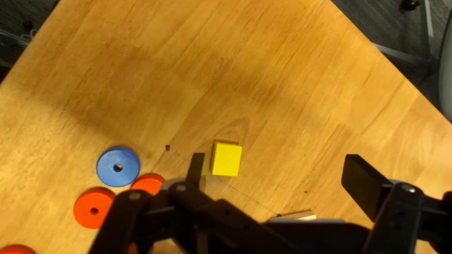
If I tell a helper to swap the yellow square @ 226,151 with the blue disc @ 118,162, in which direction would they carry the yellow square @ 226,151 across the image, right or left?
left

To crop the yellow square @ 226,151 out of this picture while leaving the blue disc @ 118,162 in, which edge, right or left, should the crop come from?
right

